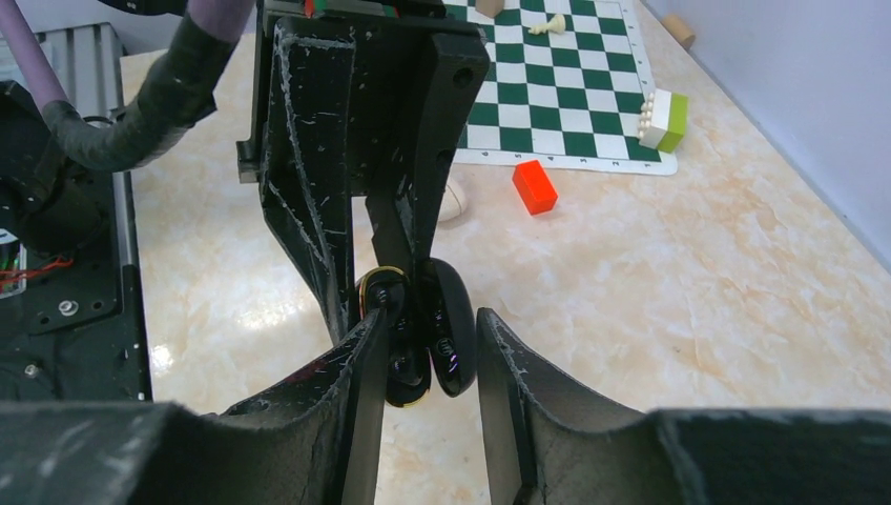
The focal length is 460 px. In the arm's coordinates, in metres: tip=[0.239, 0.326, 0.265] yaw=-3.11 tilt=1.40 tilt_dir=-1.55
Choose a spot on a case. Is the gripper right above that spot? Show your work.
Case: at (405, 372)
Going straight down, the gripper lands at: (429, 343)
Offset right in the picture ≈ -0.008 m
Offset up in the picture ≈ -0.012 m
Picture right, in the arm's axes = (cos(yaw), sin(yaw)) = (cos(-3.11), sin(-3.11)) = (-1.000, -0.032)
Picture up, in the arm's axes = (-sin(yaw), cos(yaw)) = (0.032, -1.000)
Move = offset right × picture right + offset up × picture up = -0.008 × (-1.000, -0.032) + (-0.012) × (0.032, -1.000) = (0.008, 0.012) m
Goal = tip + move = (0.239, 0.326) + (0.008, 0.012) = (0.247, 0.338) m
Distance to move = √(0.008² + 0.012²) = 0.014 m
Lined up (within 0.02 m)? 0.014 < 0.02, so yes
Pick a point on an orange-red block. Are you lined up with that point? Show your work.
Orange-red block: at (534, 188)
Going straight down, the gripper lands at: (429, 343)
Offset right in the picture ≈ 0.112 m
Offset up in the picture ≈ 0.234 m
Picture right, in the arm's axes = (cos(yaw), sin(yaw)) = (cos(-3.11), sin(-3.11)) = (-1.000, -0.032)
Picture up, in the arm's axes = (-sin(yaw), cos(yaw)) = (0.032, -1.000)
Move = offset right × picture right + offset up × picture up = 0.112 × (-1.000, -0.032) + 0.234 × (0.032, -1.000) = (-0.105, -0.238) m
Goal = tip + move = (0.239, 0.326) + (-0.105, -0.238) = (0.134, 0.088) m
Distance to move = √((-0.105)² + (-0.238)²) = 0.260 m
Lined up (within 0.02 m)? 0.260 ≥ 0.02, so no
